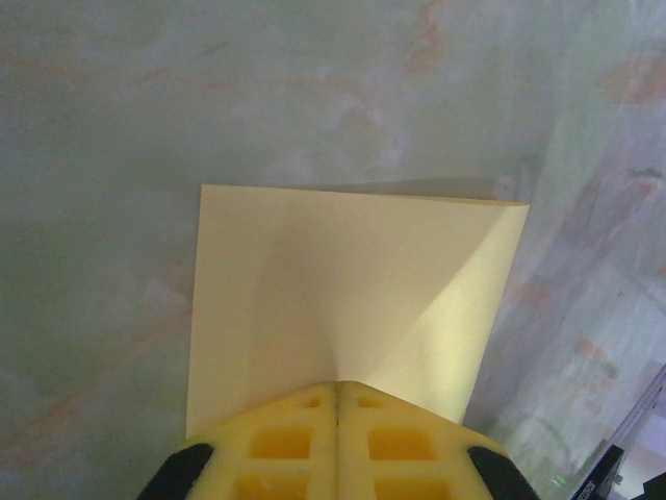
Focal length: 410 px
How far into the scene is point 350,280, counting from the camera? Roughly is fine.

About 9 cm.

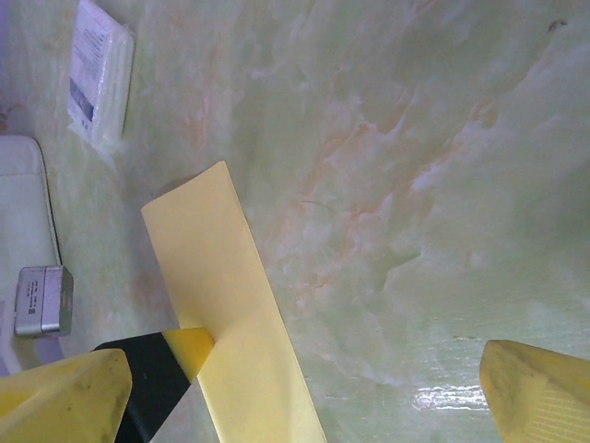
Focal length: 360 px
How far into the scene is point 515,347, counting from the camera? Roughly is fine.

About 8 cm.

